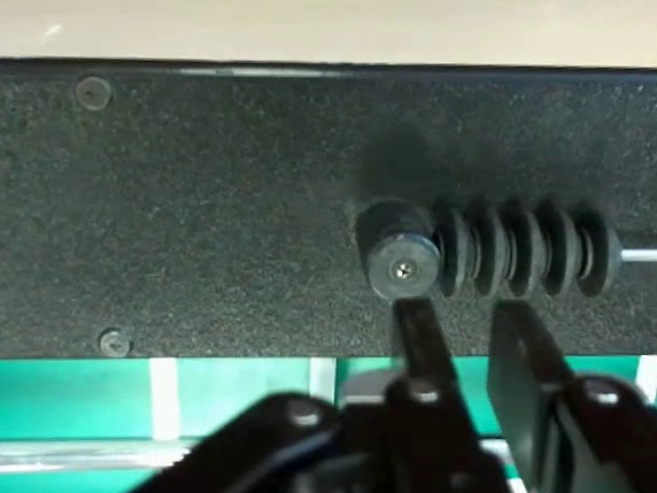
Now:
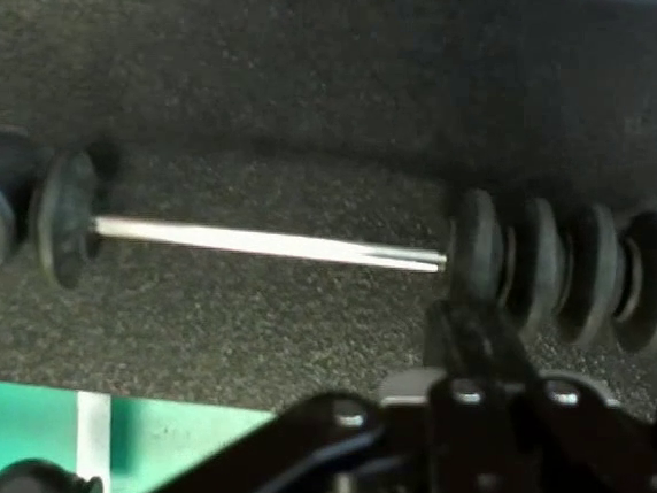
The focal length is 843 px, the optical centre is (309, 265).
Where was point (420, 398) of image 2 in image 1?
on the gripper
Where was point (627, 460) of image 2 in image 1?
on the gripper
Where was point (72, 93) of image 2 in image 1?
[435, 172]
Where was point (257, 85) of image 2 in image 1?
[552, 156]
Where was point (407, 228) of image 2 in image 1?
[639, 232]
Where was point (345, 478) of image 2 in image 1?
on the gripper
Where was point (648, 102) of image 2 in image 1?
out of view
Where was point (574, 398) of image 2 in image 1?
on the gripper
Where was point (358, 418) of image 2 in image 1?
on the gripper
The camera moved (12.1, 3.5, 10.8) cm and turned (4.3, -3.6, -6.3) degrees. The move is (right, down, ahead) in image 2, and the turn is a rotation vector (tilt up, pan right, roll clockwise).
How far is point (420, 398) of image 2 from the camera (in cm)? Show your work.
Same point in image 1: it moves with the camera, so can't triangulate
Depth by eye ≈ 13.7 cm
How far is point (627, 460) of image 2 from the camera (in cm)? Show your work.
Same point in image 1: it moves with the camera, so can't triangulate
Depth by eye ≈ 10.3 cm
